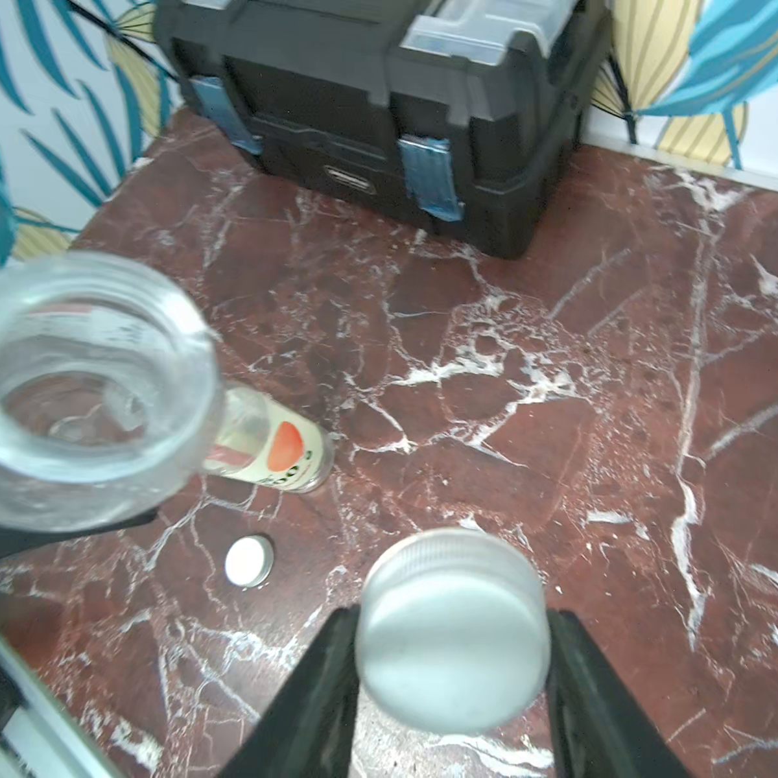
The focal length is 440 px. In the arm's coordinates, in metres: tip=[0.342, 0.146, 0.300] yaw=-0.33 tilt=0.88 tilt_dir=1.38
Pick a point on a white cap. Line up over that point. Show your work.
White cap: at (452, 627)
Spot straight below the gripper: (456, 632)
Error right in the picture ≈ 0.001 m
Error up in the picture ≈ 0.001 m
Picture right, in the arm's axes = (cos(yaw), sin(yaw)) = (cos(-0.33), sin(-0.33)) = (0.946, -0.324)
Picture up, in the arm's axes = (-sin(yaw), cos(yaw)) = (0.324, 0.946)
Move = error right × picture right + error up × picture up = 0.001 × (0.946, -0.324) + 0.001 × (0.324, 0.946) = (0.001, 0.001) m
New position = tip + move = (0.342, 0.146) + (0.001, 0.001) = (0.343, 0.147) m
Length of the move = √(0.001² + 0.001²) = 0.001 m
Already lined up (within 0.02 m)? 0.001 < 0.02, so yes
